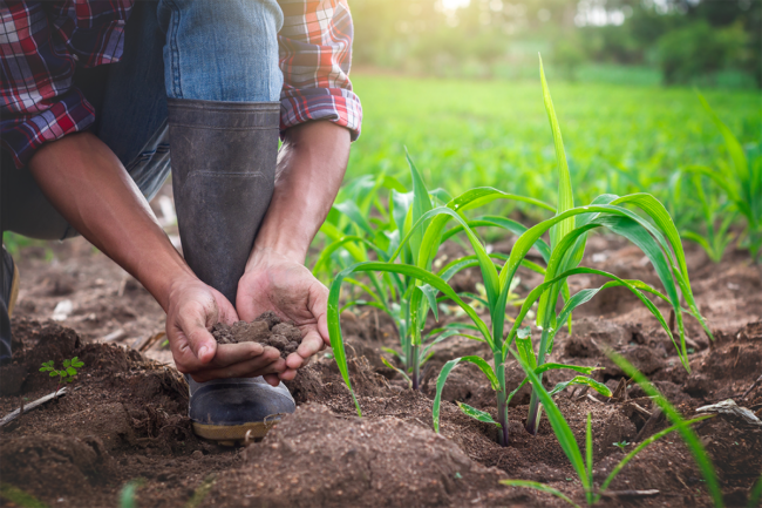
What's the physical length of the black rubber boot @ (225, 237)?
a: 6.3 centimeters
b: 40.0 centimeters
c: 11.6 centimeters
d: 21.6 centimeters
b

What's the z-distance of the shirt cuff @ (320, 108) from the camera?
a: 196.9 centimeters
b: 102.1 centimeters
b

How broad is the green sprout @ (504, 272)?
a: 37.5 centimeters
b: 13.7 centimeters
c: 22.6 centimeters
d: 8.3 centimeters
a

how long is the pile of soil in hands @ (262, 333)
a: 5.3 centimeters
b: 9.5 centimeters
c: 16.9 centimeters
b

